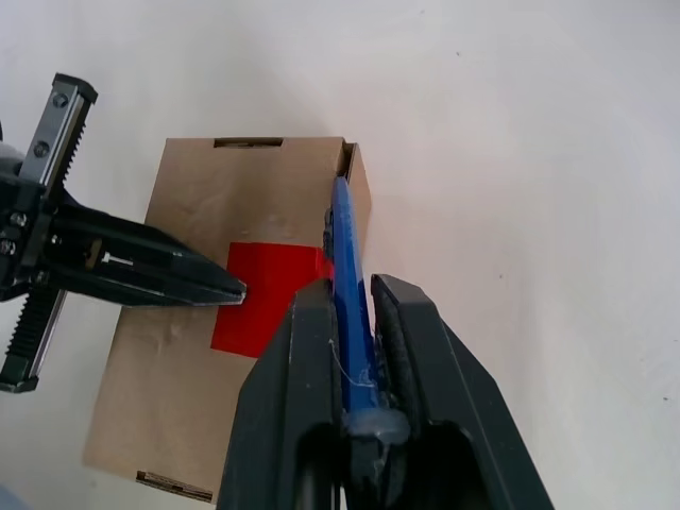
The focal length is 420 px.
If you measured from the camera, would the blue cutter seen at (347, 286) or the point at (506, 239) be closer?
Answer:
The blue cutter seen at (347, 286).
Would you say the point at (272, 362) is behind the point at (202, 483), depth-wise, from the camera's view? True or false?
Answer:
False.
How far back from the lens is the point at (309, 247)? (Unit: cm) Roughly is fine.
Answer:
17 cm.
